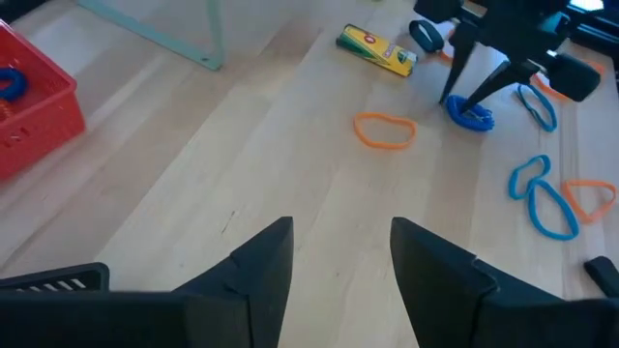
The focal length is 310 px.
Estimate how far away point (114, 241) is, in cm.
24.4
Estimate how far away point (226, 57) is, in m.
0.358
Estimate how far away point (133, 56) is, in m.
0.337
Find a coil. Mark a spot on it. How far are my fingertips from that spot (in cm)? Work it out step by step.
Where the fingertips would meet: pixel (341, 231), depth: about 11.0 cm
Coil: pixel (472, 115), depth: about 36.7 cm
Ahead = object depth - fingertip depth = 36.7 - 11.0 = 25.7 cm
Right of the fingertips: about 17.9 cm
Down from the fingertips: about -9.2 cm
Straight-line distance = sqrt(ahead^2 + right^2 + down^2) = sqrt(25.7^2 + 17.9^2 + (-9.2)^2) = 32.6 cm
